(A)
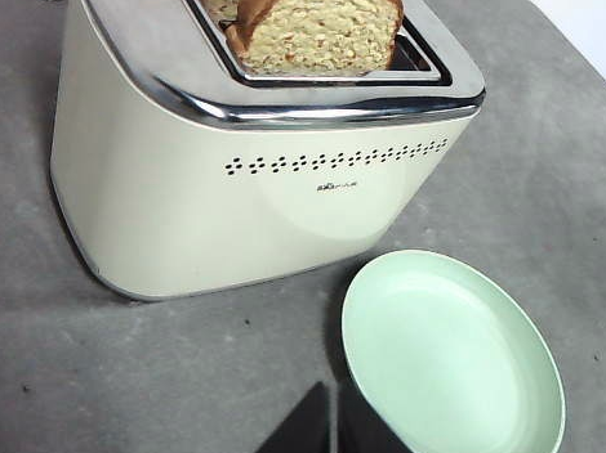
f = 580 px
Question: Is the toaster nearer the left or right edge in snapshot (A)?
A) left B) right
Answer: A

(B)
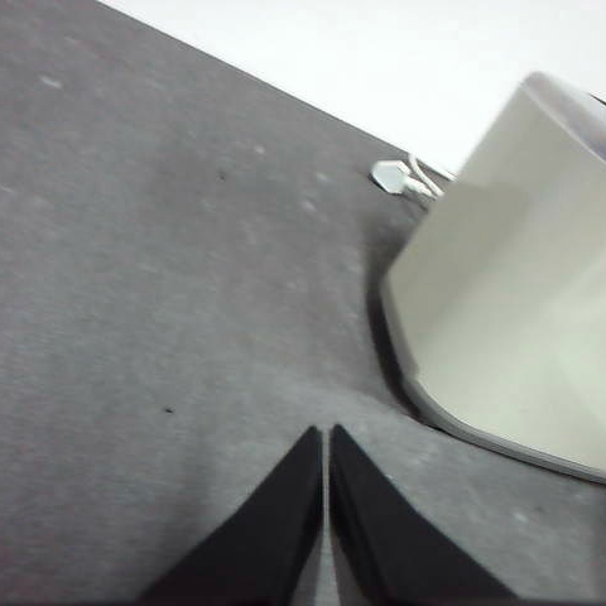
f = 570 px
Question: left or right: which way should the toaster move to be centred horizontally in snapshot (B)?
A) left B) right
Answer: A

